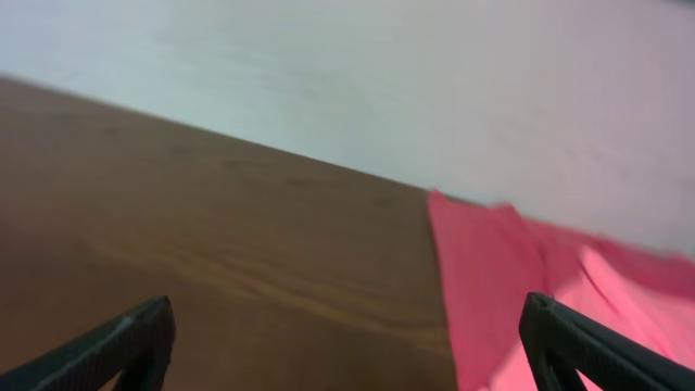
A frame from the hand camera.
Between the surface at <396, 262> and the surface at <273, 300>, the greater distance from the camera belongs to the surface at <396, 262>.
The depth gap between the surface at <391, 299> and the farther surface at <174, 108> is 26.8 centimetres.
Measured from the camera, the surface at <331, 137> is 60.2 centimetres away.
The distance between the lens and the surface at <313, 266> is 37.8 centimetres.
The estimated depth of the surface at <605, 218> from the camera is 58.3 centimetres.
distance from the surface at <396, 262> to the surface at <331, 137> is roughly 27.0 centimetres
